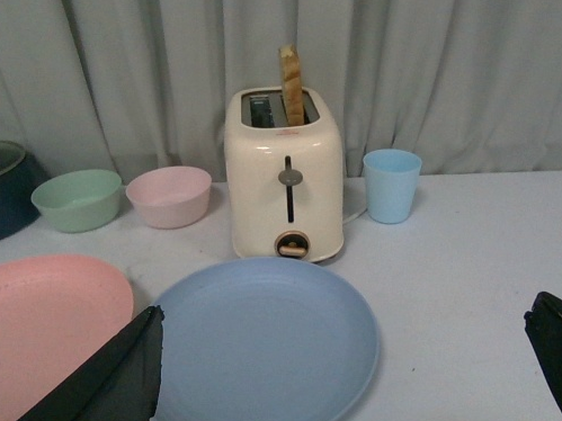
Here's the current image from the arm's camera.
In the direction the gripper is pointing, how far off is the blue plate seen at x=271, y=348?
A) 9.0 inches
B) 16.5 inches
A) 9.0 inches

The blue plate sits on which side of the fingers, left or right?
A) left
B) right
A) left

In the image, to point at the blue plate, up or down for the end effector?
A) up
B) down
B) down

